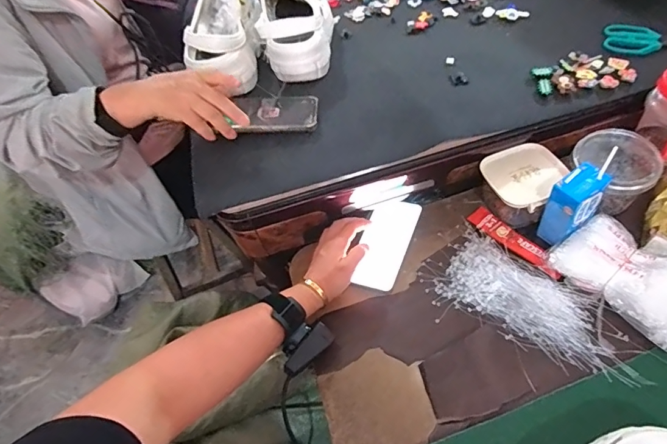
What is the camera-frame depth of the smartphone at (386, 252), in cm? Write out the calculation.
Edges: (400, 201), (367, 288)
Physical size across the view ≈ 13.7 cm
Size in the image = sqrt((400 - 367)^2 + (288 - 201)^2) = 93 px
Focal length ≈ 410 px
Depth = focal length * physical size / size in the image = 410 * 13.7 / 93 = 60.4 cm
